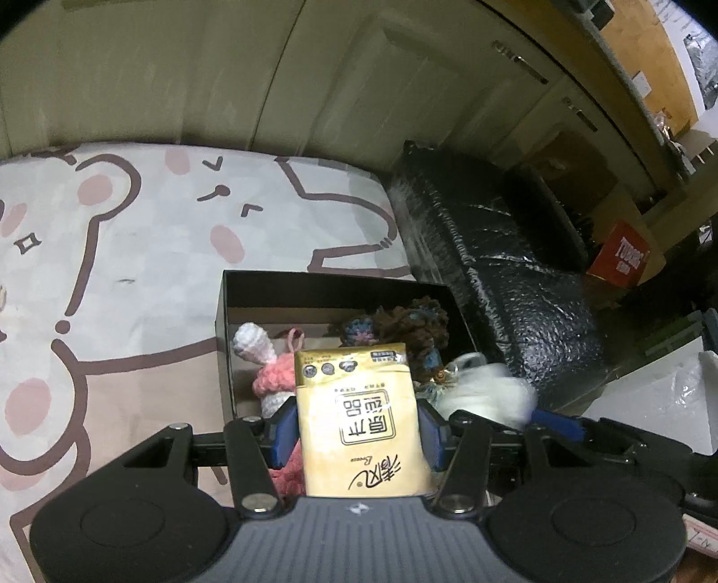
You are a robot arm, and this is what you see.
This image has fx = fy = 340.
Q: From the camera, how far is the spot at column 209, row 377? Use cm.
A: 23.3 centimeters.
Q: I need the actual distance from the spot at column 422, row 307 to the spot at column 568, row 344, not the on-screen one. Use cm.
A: 20.6 centimeters.
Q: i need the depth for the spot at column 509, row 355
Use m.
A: 0.294 meters.
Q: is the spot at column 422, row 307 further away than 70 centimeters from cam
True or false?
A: False.
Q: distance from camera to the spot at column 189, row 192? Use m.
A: 0.302 meters.
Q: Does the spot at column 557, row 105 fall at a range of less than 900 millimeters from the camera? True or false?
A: True.
